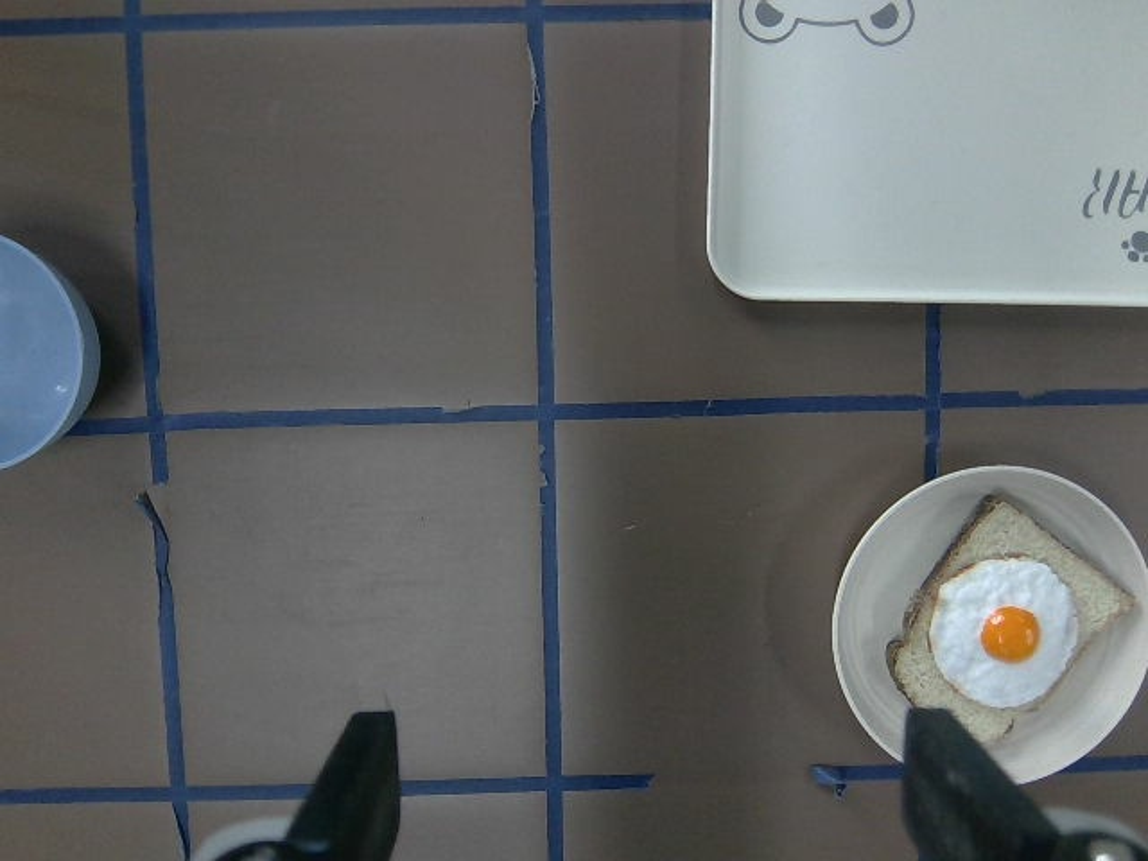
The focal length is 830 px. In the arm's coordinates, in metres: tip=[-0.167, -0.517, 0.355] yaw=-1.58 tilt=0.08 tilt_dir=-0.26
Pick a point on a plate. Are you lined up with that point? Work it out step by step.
Plate: at (903, 546)
Where the gripper would land: (592, 508)
Offset right in the picture ≈ 0.193 m
Offset up in the picture ≈ -0.027 m
Picture right, in the arm's axes = (cos(yaw), sin(yaw)) = (cos(-1.58), sin(-1.58)) = (-0.009, -1.000)
Picture up, in the arm's axes = (-sin(yaw), cos(yaw)) = (1.000, -0.009)
Move = offset right × picture right + offset up × picture up = 0.193 × (-0.009, -1.000) + (-0.027) × (1.000, -0.009) = (-0.029, -0.193) m
New position = tip + move = (-0.167, -0.517) + (-0.029, -0.193) = (-0.196, -0.710) m
Distance to move = √((-0.029)² + (-0.193)²) = 0.195 m
Lined up (within 0.02 m)? 0.195 ≥ 0.02, so no
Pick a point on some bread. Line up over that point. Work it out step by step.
Bread: at (998, 530)
Where the gripper would land: (592, 508)
Offset right in the picture ≈ 0.245 m
Offset up in the picture ≈ -0.016 m
Picture right, in the arm's axes = (cos(yaw), sin(yaw)) = (cos(-1.58), sin(-1.58)) = (-0.009, -1.000)
Picture up, in the arm's axes = (-sin(yaw), cos(yaw)) = (1.000, -0.009)
Move = offset right × picture right + offset up × picture up = 0.245 × (-0.009, -1.000) + (-0.016) × (1.000, -0.009) = (-0.018, -0.245) m
New position = tip + move = (-0.167, -0.517) + (-0.018, -0.245) = (-0.185, -0.762) m
Distance to move = √((-0.018)² + (-0.245)²) = 0.246 m
Already lined up (within 0.02 m)? 0.246 ≥ 0.02, so no
